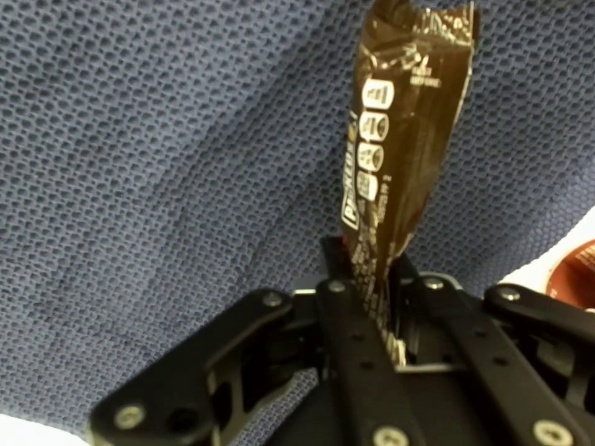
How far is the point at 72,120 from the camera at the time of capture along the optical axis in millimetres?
181

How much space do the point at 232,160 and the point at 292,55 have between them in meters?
0.050

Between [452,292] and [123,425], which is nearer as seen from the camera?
[123,425]

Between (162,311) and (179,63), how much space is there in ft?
0.407

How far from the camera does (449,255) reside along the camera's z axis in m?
0.235

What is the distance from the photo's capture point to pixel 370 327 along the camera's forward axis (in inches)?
3.98

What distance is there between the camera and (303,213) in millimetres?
212

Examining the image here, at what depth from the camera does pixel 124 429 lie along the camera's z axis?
77 millimetres

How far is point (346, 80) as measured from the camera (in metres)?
0.185

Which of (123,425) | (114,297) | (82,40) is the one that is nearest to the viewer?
(123,425)

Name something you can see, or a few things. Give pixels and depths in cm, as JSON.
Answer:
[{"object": "brown-wrapped snack bar", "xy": [410, 123], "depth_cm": 11.5}]

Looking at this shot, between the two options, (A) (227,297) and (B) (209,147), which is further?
(A) (227,297)

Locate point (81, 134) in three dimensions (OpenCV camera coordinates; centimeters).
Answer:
(-8.9, -3.7, 18.2)

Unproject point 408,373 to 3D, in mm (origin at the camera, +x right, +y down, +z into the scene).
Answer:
(23, 31, 95)

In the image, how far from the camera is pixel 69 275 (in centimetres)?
21.4

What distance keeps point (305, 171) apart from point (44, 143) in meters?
0.111

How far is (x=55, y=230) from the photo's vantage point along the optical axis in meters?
0.204

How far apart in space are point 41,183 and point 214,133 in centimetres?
8.0
